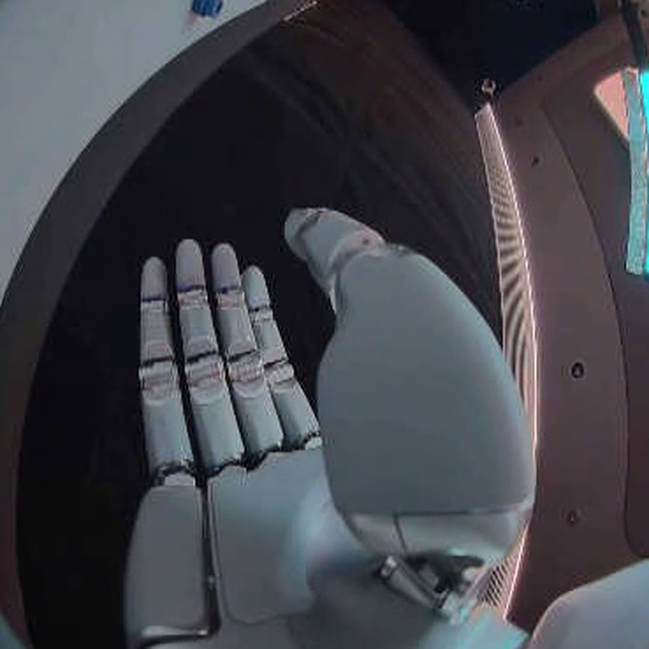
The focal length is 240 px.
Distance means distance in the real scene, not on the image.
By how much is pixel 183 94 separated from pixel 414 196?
3.280 ft

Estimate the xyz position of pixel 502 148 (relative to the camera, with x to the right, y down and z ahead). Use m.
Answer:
(1.732, -1.351, 1.665)

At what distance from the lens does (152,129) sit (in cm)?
17.9

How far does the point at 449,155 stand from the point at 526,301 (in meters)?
0.97

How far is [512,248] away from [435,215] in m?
0.90

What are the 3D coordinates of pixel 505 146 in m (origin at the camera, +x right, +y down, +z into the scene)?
(1.752, -1.353, 1.631)

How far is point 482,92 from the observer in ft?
5.87

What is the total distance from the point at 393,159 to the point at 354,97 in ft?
0.97

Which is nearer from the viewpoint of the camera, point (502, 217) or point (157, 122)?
point (157, 122)

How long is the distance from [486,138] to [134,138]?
2.68 metres

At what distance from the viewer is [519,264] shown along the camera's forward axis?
1352 mm

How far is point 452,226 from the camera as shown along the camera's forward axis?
1.11 metres

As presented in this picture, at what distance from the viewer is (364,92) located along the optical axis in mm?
934

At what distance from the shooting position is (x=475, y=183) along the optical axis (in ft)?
4.65

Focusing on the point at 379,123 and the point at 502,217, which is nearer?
the point at 379,123

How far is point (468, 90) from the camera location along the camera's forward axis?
5.922ft

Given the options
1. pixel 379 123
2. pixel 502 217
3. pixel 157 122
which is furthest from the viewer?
pixel 502 217

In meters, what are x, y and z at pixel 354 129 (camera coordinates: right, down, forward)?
(0.123, -0.647, 0.849)

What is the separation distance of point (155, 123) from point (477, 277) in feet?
4.74

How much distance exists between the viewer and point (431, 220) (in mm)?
1014

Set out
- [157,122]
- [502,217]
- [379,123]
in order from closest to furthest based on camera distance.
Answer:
1. [157,122]
2. [379,123]
3. [502,217]

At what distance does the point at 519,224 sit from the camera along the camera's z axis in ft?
4.73

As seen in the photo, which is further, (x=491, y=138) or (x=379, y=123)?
(x=491, y=138)
